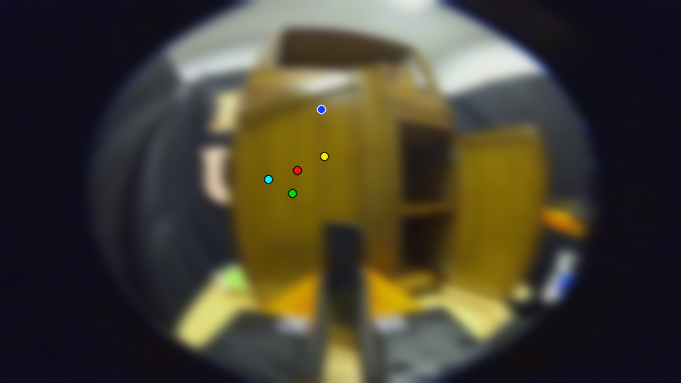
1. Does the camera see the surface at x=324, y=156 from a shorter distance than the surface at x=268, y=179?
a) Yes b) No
a)
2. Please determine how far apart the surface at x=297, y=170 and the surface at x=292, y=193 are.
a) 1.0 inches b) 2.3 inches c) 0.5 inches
a)
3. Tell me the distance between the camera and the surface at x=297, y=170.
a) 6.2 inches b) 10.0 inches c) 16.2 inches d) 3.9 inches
a)
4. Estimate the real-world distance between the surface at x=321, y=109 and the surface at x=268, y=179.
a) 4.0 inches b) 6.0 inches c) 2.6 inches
a)
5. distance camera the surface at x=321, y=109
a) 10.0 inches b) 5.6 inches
b)
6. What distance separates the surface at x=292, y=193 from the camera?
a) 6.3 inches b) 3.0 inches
a)
